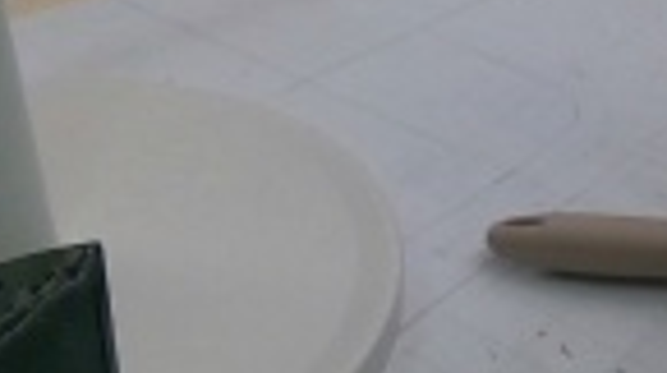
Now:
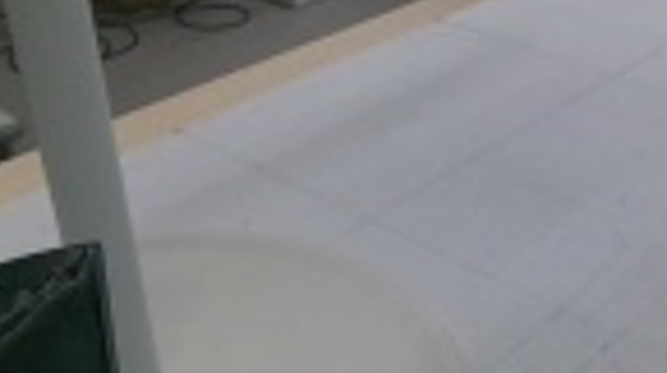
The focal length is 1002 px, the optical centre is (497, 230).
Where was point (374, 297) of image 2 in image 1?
[303, 151]
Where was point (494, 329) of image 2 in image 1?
[434, 190]
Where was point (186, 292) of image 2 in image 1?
[92, 140]
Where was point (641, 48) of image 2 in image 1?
out of view
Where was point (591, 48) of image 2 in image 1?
out of view
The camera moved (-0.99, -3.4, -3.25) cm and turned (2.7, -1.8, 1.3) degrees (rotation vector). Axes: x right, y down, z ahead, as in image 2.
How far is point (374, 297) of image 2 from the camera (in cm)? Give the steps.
In image 1: (303, 151)
Lens distortion: small
With the camera's turn undone = (303, 151) rotated by (-2.7, 1.8, -1.3) degrees = (335, 203)
Parallax in y = 203 - 297 = -94 px
Pixels from centre = 203 - 230 = -27 px
Depth = (focal length · move down - pixels from centre · move ahead) / parallax = (1002 · (-3.4) - (-27) · (-3.25)) / (-94) = (-3406.8 - 87.75) / (-94) = -3494.55 / (-94) = 37.2 cm
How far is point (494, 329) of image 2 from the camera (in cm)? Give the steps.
In image 1: (434, 190)
Lens distortion: small
With the camera's turn undone = (434, 190) rotated by (-2.7, 1.8, -1.3) degrees = (465, 238)
Parallax in y = 238 - 329 = -91 px
Pixels from centre = 238 - 230 = 8 px
Depth = (focal length · move down - pixels from centre · move ahead) / parallax = (1002 · (-3.4) - 8 · (-3.25)) / (-91) = (-3406.8 - (-26)) / (-91) = -3380.8 / (-91) = 37.2 cm
